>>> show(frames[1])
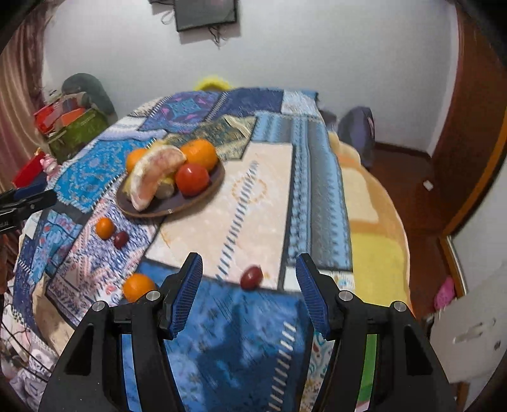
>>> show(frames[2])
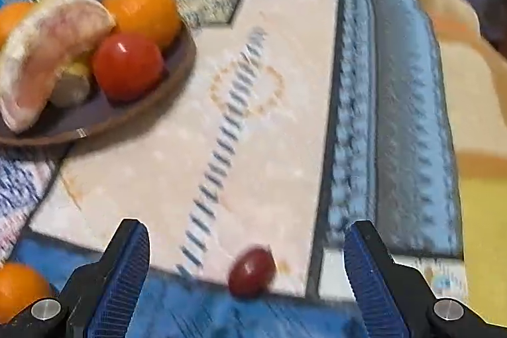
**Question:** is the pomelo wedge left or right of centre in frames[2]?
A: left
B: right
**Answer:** A

